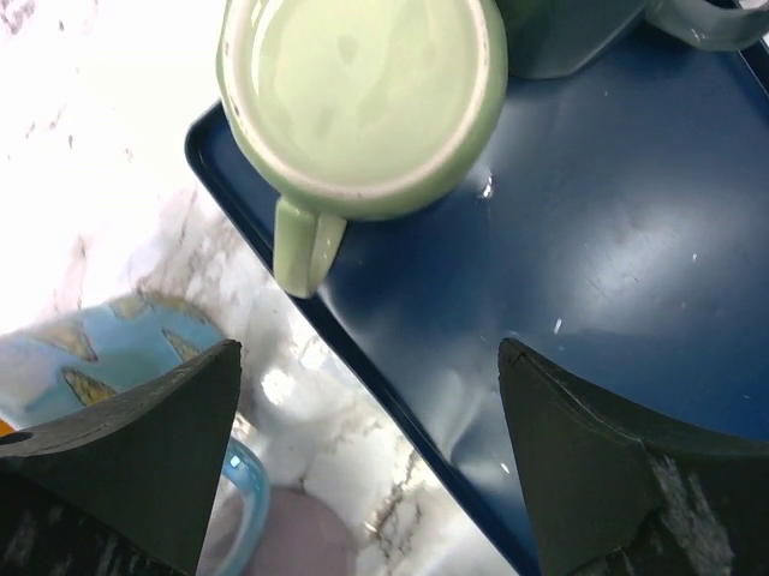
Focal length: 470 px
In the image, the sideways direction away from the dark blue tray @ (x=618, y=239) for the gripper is left.
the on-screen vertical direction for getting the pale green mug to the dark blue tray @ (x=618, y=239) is down
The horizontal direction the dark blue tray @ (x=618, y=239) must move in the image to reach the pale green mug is left.
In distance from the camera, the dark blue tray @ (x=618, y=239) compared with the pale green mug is farther.
